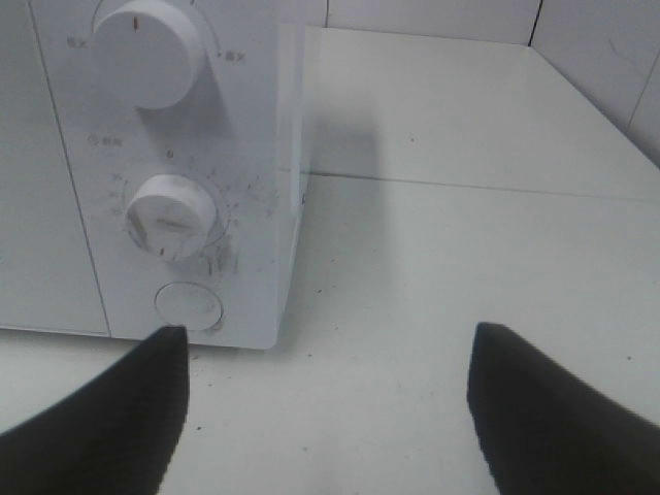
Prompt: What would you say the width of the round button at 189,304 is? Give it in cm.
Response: 3.6 cm.

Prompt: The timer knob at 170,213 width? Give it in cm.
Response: 3.5 cm.

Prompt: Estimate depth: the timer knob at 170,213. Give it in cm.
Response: 22.5 cm.

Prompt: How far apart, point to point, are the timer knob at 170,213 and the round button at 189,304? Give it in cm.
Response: 6.8 cm.

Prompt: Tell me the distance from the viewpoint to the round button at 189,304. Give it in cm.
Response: 27.5 cm.

